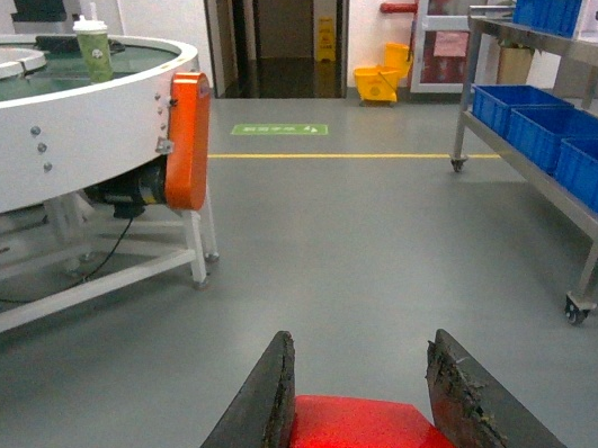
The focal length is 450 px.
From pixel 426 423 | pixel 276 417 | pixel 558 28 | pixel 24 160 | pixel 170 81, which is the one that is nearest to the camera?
pixel 276 417

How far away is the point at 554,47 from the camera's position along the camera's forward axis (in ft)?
5.705

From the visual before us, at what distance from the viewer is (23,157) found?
110.1 cm

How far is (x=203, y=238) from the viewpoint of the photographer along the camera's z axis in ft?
6.612

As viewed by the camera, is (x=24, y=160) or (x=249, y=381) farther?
(x=24, y=160)

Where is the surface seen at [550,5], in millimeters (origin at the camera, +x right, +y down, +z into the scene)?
(1106, -966, 1988)

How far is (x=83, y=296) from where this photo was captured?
61.02 inches

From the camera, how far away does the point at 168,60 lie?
1.869 meters

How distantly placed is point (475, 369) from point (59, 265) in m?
2.175

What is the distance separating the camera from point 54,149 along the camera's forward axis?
114.4 cm

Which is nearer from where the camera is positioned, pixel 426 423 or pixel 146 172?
pixel 426 423

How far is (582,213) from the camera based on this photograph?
1.520 metres

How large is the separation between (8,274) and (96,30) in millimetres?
958

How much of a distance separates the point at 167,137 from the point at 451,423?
4.844 feet

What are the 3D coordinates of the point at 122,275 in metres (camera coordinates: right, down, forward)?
(-0.622, 0.183, 1.617)

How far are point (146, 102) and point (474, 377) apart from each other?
141.2cm

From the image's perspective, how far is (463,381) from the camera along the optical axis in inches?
2.94

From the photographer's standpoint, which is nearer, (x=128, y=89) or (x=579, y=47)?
(x=128, y=89)

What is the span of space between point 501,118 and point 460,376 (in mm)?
2417

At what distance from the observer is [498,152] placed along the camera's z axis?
2.198 m

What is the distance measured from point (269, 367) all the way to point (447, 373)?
0.107ft

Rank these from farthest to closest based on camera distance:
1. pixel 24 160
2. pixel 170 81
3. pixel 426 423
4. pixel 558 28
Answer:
pixel 558 28, pixel 170 81, pixel 24 160, pixel 426 423

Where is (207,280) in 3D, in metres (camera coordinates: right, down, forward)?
(-0.376, 0.238, 1.880)
